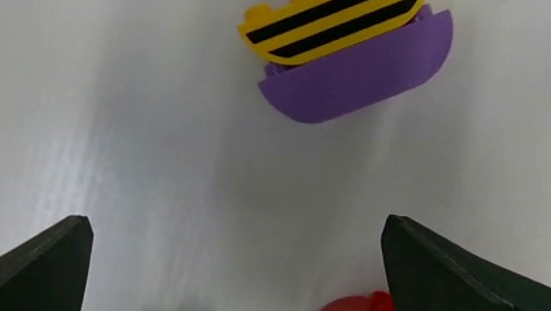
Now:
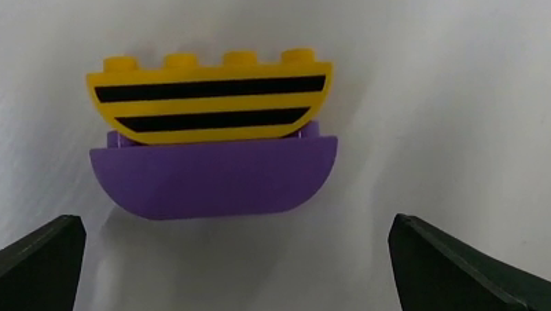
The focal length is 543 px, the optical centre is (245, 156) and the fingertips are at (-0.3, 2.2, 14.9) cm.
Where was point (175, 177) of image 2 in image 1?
[326, 83]
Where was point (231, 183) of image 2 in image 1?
[372, 74]
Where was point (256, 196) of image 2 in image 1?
[395, 77]
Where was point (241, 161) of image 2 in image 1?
[375, 54]
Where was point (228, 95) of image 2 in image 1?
[350, 6]
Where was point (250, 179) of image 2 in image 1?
[387, 66]
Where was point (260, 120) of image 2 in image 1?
[380, 17]
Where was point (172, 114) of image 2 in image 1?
[309, 36]
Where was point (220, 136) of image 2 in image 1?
[353, 41]
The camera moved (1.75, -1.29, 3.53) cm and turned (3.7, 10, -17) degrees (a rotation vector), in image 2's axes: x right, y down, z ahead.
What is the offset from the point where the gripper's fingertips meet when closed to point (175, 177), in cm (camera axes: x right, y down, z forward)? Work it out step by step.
Match in image 1: (326, 83)
Lens distortion: small
Corrected for the turn = (326, 83) rotated by (-3.7, -10, 17) degrees = (244, 131)
Shift in x = 244 − 175 = 69 px
Pixels from centre = 244 − 245 = -1 px
Depth = (focal length × move right − pixels from centre × move ahead) / shift = (543 × 1.75 − (-1) × 3.53) / 69 = (950.25 − (-3.53)) / 69 = 953.78 / 69 = 13.8 cm
Right of the camera = (x − centre x) × depth / focal length = (175 − 245) × 13.8 / 543 = -1.8 cm
Down from the camera = (y − centre y) × depth / focal length = (177 − 156) × 13.8 / 543 = 0.5 cm
From the fingertips = (right, down, depth) − fingertips = (-1.8, 0.5, 13.8) − (-0.3, 2.2, 14.9) = (-1.5, -1.7, -1.1) cm
Between the fingers? no
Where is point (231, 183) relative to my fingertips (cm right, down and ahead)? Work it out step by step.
Match in image 1: (372, 74)
Lens distortion: small
Corrected for the turn = (372, 74) rotated by (-3.7, -10, 17) degrees = (288, 136)
Shift in x = 288 − 231 = 57 px
Pixels from centre = 288 − 245 = 43 px
Depth = (focal length × move right − pixels from centre × move ahead) / shift = (543 × 1.75 − 43 × 3.53) / 57 = (950.25 − 151.79) / 57 = 798.46 / 57 = 14.0 cm
Right of the camera = (x − centre x) × depth / focal length = (231 − 245) × 14.0 / 543 = -0.4 cm
Down from the camera = (y − centre y) × depth / focal length = (183 − 156) × 14.0 / 543 = 0.7 cm
From the fingertips = (right, down, depth) − fingertips = (-0.4, 0.7, 14.0) − (-0.3, 2.2, 14.9) = (-0.1, -1.5, -0.9) cm
Between the fingers? maybe
